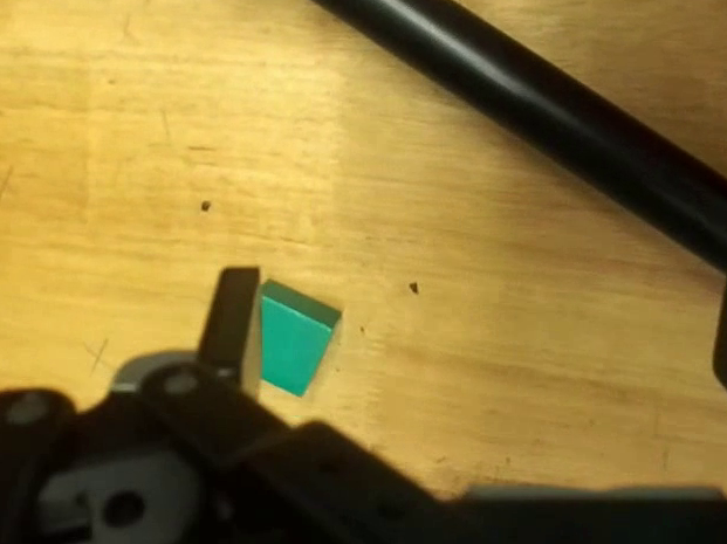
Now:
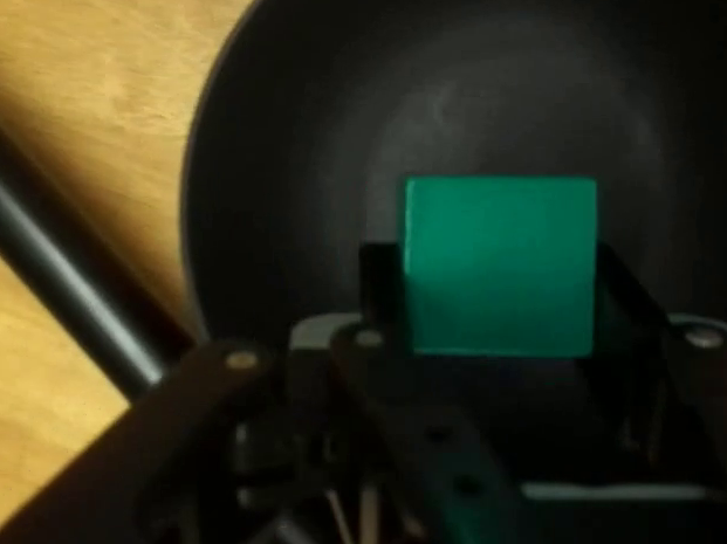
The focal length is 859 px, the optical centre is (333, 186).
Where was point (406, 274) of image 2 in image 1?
moved
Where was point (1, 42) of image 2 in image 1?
[559, 51]
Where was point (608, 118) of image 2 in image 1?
out of view
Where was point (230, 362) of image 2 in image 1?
on the gripper
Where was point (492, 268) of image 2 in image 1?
out of view
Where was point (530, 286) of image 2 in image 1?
out of view
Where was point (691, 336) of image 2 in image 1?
on the gripper
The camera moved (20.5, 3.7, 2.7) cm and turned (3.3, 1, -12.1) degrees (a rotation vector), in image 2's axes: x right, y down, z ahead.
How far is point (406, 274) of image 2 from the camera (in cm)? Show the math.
Match in image 1: it moved, so can't triangulate
Estimated depth ≈ 14.4 cm
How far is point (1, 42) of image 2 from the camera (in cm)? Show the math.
Match in image 1: (559, 51)
Lens distortion: small
Without the rotation = (559, 51) rotated by (-3.3, -1, 12.1) degrees = (560, 150)
Shift in x = 560 − 1 = 559 px
Pixels from centre = 560 − 333 = 227 px
Depth = (focal length × move right − pixels from centre × move ahead) / shift = (859 × 20.5 − 227 × 2.7) / 559 = (17609.5 − 612.9) / 559 = 16996.6 / 559 = 30.4 cm
